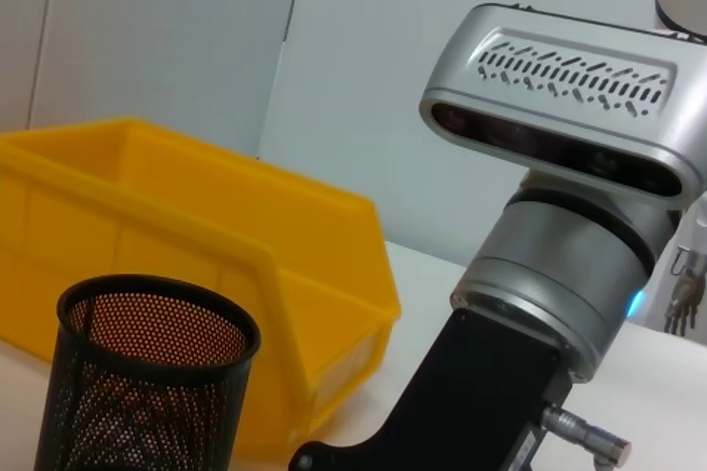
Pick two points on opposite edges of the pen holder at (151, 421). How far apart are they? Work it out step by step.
True size ≈ 7.6 cm
Edge pixels: (46, 397), (237, 425)
Apparent size = √((237 - 46)² + (425 - 397)²) = 193 px
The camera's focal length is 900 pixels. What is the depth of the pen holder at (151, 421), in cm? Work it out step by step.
Distance = focal length × true size / apparent size = 900 × 7.6 / 193 = 35.4 cm
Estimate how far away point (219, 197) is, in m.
0.578
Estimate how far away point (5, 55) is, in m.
0.525
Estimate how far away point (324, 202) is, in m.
0.547
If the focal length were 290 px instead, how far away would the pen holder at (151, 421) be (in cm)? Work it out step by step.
Distance = focal length × true size / apparent size = 290 × 7.6 / 193 = 11.4 cm
